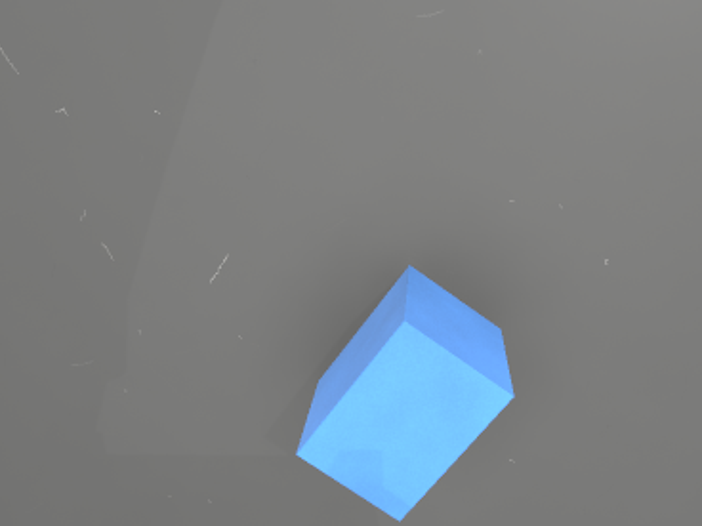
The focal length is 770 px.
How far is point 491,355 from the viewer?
0.765ft

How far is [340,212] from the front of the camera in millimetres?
254

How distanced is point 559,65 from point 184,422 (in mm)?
181

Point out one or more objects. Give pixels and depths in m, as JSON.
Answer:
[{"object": "block", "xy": [407, 395], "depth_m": 0.219}]

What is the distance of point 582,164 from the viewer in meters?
0.241

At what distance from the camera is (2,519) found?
310mm

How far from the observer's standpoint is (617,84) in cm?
23.3

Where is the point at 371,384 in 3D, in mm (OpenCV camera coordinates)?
(6, 35, 219)

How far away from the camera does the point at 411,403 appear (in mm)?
220

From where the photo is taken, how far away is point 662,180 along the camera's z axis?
0.788ft

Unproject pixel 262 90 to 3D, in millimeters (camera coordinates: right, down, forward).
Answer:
(-28, -54, 244)

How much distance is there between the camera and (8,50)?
9.79 inches

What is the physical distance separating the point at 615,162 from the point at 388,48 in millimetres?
79
